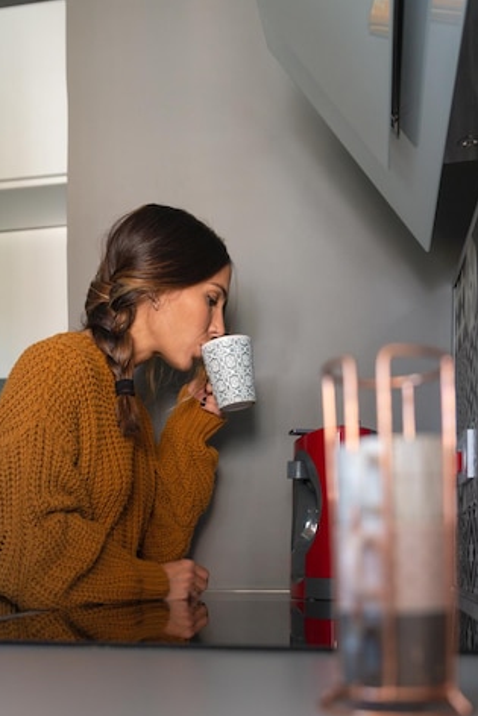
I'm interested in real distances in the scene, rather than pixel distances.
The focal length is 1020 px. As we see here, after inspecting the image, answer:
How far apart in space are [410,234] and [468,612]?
73cm

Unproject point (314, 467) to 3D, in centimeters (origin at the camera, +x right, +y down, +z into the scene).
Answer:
(11, 15, 142)

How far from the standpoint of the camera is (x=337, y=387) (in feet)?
5.48

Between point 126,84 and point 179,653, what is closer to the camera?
point 179,653

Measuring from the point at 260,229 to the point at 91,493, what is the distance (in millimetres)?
555

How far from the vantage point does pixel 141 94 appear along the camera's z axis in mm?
1819

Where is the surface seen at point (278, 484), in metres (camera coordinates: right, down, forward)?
(0.06, 0.21, 1.67)

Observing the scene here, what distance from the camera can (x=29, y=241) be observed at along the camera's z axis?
265 centimetres

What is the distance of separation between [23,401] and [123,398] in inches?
6.9

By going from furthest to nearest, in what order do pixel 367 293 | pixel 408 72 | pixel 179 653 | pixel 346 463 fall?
pixel 367 293 > pixel 408 72 > pixel 179 653 > pixel 346 463

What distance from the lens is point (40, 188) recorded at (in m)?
2.35

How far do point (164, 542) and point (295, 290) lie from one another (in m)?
0.46

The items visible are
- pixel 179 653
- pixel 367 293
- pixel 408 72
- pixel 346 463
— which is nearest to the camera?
pixel 346 463

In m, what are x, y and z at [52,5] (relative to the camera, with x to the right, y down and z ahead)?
(-0.43, -0.80, 2.36)

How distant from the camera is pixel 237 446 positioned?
5.57 ft

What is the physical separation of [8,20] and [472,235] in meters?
1.39

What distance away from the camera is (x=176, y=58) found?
5.93 ft

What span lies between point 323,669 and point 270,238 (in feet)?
3.68

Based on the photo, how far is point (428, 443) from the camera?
0.25 m

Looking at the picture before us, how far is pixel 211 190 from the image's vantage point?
1.76 m

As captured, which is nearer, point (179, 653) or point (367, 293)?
point (179, 653)

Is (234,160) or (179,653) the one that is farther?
(234,160)

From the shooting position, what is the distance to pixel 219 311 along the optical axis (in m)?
1.56
